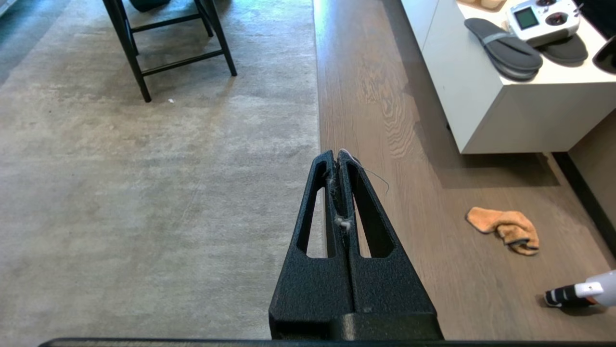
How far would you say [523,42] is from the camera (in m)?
0.854

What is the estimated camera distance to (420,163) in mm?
1177

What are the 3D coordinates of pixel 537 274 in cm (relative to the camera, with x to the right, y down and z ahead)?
(69.3, 28.9, 93.9)

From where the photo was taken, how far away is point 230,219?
1046mm

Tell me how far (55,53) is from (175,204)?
1.200 m

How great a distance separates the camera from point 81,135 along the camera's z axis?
125.8 cm

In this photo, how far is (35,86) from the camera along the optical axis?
1.427m

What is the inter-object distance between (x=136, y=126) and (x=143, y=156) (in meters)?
0.171

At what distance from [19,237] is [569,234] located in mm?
1793

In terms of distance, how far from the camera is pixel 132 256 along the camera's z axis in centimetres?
97.5

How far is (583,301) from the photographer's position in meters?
0.817

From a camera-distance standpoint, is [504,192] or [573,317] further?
[504,192]

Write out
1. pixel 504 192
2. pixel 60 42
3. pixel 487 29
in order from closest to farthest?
pixel 487 29 < pixel 504 192 < pixel 60 42

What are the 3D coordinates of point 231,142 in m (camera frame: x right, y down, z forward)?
(-0.305, -0.145, 1.233)

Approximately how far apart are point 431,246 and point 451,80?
60.0cm

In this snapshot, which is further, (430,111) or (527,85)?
(430,111)

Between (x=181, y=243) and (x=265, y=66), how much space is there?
0.916 meters

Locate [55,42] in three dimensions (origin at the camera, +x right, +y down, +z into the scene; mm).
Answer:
(-1324, -714, 1620)

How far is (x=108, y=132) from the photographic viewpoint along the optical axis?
126.4cm

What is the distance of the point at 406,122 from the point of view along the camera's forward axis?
1295 mm

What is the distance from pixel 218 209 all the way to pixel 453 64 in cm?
96.5

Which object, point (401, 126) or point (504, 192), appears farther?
point (401, 126)

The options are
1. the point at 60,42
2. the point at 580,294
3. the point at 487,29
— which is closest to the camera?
the point at 580,294
